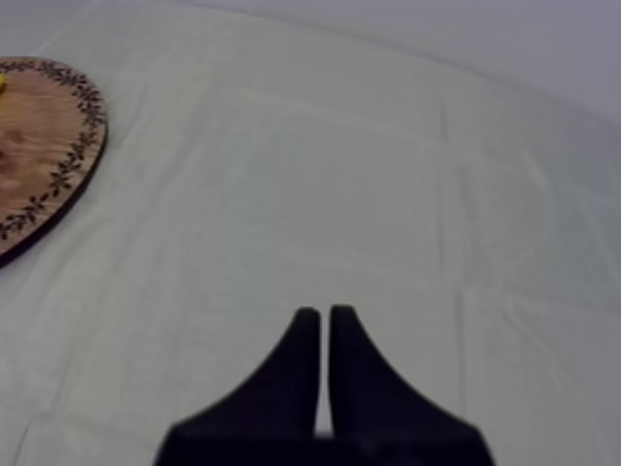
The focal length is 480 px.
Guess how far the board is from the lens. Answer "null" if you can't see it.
From the viewpoint of this photo, the board is 13.5 inches away.

